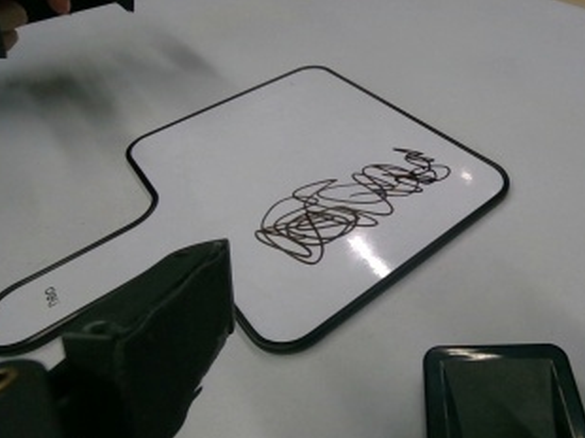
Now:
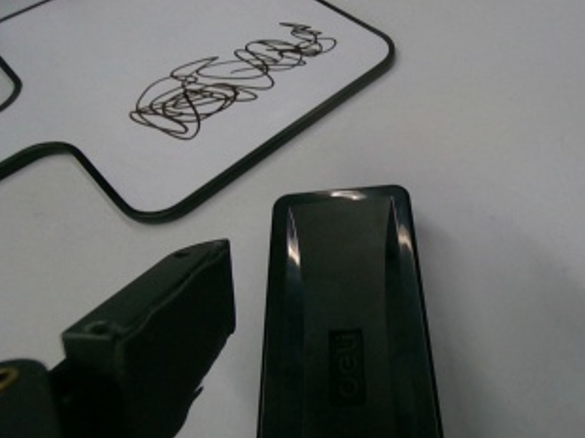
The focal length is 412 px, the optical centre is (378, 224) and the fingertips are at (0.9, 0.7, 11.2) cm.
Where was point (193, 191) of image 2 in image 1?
[321, 322]
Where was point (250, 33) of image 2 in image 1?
[365, 156]
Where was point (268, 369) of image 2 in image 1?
out of view
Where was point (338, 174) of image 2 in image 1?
[466, 312]
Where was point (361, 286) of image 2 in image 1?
out of view
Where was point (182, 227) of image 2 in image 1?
[308, 359]
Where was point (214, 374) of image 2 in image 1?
out of view
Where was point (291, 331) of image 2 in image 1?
out of view
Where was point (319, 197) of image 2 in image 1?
[473, 353]
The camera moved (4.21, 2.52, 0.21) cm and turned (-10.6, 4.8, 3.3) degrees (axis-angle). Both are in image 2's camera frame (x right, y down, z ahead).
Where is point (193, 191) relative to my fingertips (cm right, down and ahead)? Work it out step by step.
Match in image 1: (321, 322)
Lens distortion: small
Corrected for the turn = (321, 322) rotated by (10.6, -4.8, -3.3) degrees = (291, 249)
Disparity in x = 291 − 193 = 98 px
Pixels from centre = 291 − 378 = -87 px
Depth = (focal length × move right − pixels from centre × move ahead) / disparity = (412 × 4.21 − (-87) × 0.21) / 98 = (1734.52 − (-18.27)) / 98 = 1752.79 / 98 = 17.9 cm
Right of the camera = (x − centre x) × depth / focal length = (193 − 378) × 17.9 / 412 = -8.0 cm
Down from the camera = (y − centre y) × depth / focal length = (191 − 224) × 17.9 / 412 = -1.4 cm
From the fingertips = (right, down, depth) − fingertips = (-8.0, -1.4, 17.9) − (0.9, 0.7, 11.2) = (-8.9, -2.1, 6.7) cm
Would closing now pinch that exact spot? no
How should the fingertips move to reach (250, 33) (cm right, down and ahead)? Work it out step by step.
Match in image 1: (365, 156)
Lens distortion: small
Corrected for the turn = (365, 156) rotated by (10.6, -4.8, -3.3) degrees = (322, 75)
Disparity in x = 322 − 250 = 72 px
Pixels from centre = 322 − 378 = -56 px
Depth = (focal length × move right − pixels from centre × move ahead) / disparity = (412 × 4.21 − (-56) × 0.21) / 72 = (1734.52 − (-11.76)) / 72 = 1746.28 / 72 = 24.3 cm
Right of the camera = (x − centre x) × depth / focal length = (250 − 378) × 24.3 / 412 = -7.5 cm
Down from the camera = (y − centre y) × depth / focal length = (33 − 224) × 24.3 / 412 = -11.3 cm
From the fingertips = (right, down, depth) − fingertips = (-7.5, -11.3, 24.3) − (0.9, 0.7, 11.2) = (-8.4, -12.0, 13.1) cm
Would closing now pinch that exact spot? no
